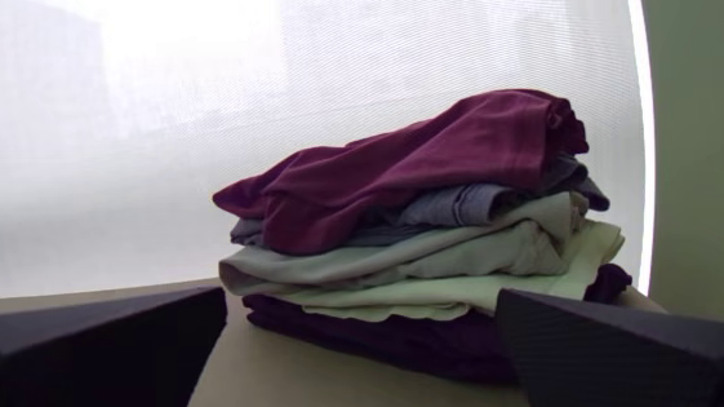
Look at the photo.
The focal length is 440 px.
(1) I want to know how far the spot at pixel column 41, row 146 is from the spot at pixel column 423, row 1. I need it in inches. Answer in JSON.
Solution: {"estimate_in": 24.8}
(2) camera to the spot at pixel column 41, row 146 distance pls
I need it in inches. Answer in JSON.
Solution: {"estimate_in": 22.4}
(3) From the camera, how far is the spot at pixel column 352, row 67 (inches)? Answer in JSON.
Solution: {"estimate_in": 23.2}
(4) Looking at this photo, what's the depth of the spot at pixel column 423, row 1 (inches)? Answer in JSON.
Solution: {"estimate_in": 22.6}
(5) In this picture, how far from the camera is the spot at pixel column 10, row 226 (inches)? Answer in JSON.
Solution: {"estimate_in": 23.3}
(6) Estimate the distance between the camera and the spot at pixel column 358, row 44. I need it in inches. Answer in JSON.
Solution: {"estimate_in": 22.9}
